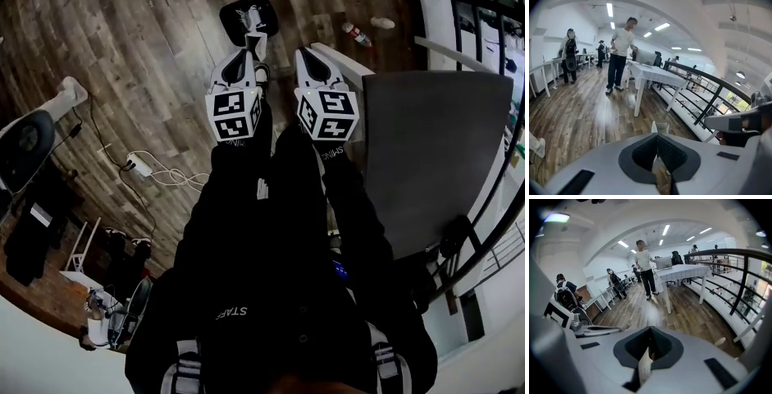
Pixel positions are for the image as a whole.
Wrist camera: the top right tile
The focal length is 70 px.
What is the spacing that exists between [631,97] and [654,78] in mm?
924

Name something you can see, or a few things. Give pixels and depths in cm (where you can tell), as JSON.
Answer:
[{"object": "white table", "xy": [656, 74], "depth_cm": 77.7}, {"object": "white shirt", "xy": [620, 49], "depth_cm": 125.3}, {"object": "white paper scrap", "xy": [654, 127]}]

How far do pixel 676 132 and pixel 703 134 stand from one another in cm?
53.2

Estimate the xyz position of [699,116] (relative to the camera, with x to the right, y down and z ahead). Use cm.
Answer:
(87.0, 34.3, 98.8)

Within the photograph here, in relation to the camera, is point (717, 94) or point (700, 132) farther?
point (700, 132)

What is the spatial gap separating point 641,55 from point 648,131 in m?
1.293

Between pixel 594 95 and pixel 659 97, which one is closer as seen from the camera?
pixel 594 95

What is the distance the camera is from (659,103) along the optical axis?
5.277 ft

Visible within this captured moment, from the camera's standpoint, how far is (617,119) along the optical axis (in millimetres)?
951

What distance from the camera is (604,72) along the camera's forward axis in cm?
264.6

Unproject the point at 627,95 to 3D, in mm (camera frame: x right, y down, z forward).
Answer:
(-540, -39, 1556)

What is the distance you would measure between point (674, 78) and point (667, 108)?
2.297 ft

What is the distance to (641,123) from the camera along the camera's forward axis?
3.287ft

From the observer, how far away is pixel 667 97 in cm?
182.2

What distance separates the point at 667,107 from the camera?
1.569 m

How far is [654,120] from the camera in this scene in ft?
3.681

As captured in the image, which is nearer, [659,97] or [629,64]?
[629,64]

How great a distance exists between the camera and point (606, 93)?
56.17 inches
